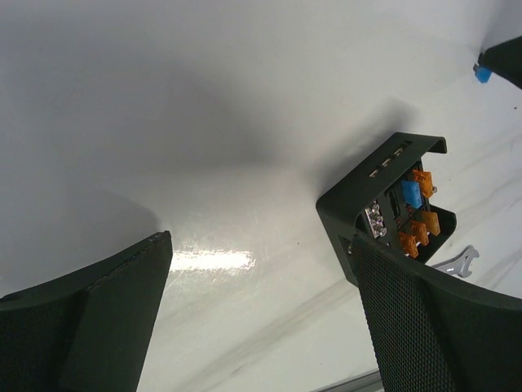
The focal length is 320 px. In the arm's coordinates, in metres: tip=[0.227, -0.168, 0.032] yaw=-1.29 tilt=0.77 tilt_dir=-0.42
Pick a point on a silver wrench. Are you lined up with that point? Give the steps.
Silver wrench: pixel (457, 265)
Where the gripper would land if lowered vertically: (223, 218)
Error right in the image ≈ 0.257 m
Error up in the image ≈ -0.106 m
Image right, in the arm's axes = (cos(yaw), sin(yaw)) = (cos(-1.29), sin(-1.29)) = (0.277, -0.961)
Image up, in the arm's axes = (-sin(yaw), cos(yaw)) = (0.961, 0.277)
Move = error right · image right + error up · image up = 0.257 · (0.277, -0.961) + (-0.106) · (0.961, 0.277) = (-0.031, -0.276) m
Target = tip + move = (0.227, -0.168) + (-0.031, -0.276) = (0.196, -0.444) m
Distance to move = √((-0.031)² + (-0.276)²) = 0.278 m
Lined up (within 0.02 m)? 0.278 ≥ 0.02, so no
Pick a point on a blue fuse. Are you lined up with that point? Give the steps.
Blue fuse: pixel (410, 187)
Where the gripper would land if lowered vertically: (223, 218)
Error right in the image ≈ 0.112 m
Error up in the image ≈ 0.007 m
Image right, in the arm's axes = (cos(yaw), sin(yaw)) = (cos(-1.29), sin(-1.29)) = (0.277, -0.961)
Image up, in the arm's axes = (-sin(yaw), cos(yaw)) = (0.961, 0.277)
Move = error right · image right + error up · image up = 0.112 · (0.277, -0.961) + 0.007 · (0.961, 0.277) = (0.038, -0.106) m
Target = tip + move = (0.227, -0.168) + (0.038, -0.106) = (0.265, -0.274) m
Distance to move = √(0.038² + (-0.106)²) = 0.113 m
Lined up (within 0.02 m)? 0.113 ≥ 0.02, so no
